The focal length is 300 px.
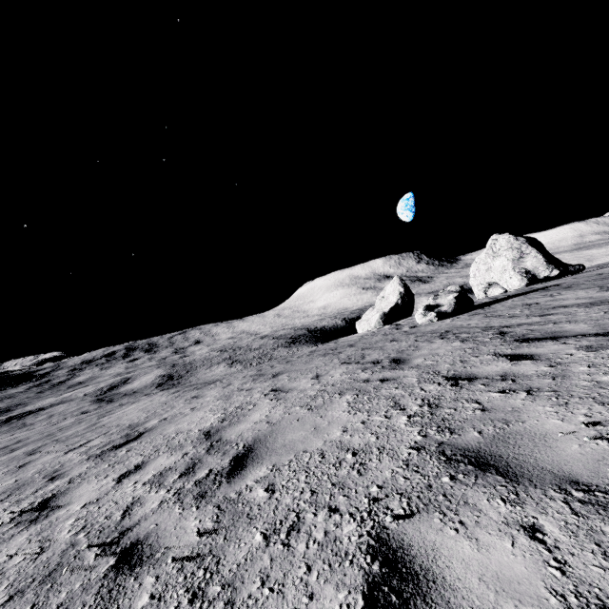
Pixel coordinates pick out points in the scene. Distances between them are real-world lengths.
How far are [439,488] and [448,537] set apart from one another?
431 mm

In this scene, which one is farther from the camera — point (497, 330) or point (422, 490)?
point (497, 330)

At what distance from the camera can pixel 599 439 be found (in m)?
2.13

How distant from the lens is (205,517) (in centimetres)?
255

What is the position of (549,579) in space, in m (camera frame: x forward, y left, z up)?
(1.32, -1.06, -1.19)

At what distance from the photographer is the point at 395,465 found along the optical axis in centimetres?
252

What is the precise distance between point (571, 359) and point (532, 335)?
2028 mm

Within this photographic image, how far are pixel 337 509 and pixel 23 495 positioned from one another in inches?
210

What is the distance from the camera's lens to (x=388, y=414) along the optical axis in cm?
369

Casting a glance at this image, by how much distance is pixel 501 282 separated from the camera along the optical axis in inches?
1064

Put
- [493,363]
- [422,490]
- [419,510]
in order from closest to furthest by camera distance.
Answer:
[419,510], [422,490], [493,363]

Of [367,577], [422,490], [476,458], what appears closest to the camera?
[367,577]

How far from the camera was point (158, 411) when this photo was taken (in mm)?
9070

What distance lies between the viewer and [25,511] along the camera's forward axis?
391cm

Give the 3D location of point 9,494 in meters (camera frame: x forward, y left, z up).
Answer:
(4.88, 4.73, -3.04)

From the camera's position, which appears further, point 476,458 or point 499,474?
point 476,458

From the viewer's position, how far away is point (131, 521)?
9.28 ft

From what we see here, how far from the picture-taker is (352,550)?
1777 mm

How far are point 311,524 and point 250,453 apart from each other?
1750mm

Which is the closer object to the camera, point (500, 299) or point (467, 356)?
point (467, 356)

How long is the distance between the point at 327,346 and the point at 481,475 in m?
13.0

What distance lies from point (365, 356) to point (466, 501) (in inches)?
260

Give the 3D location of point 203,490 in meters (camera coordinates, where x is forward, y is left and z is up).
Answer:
(3.05, 1.02, -1.86)
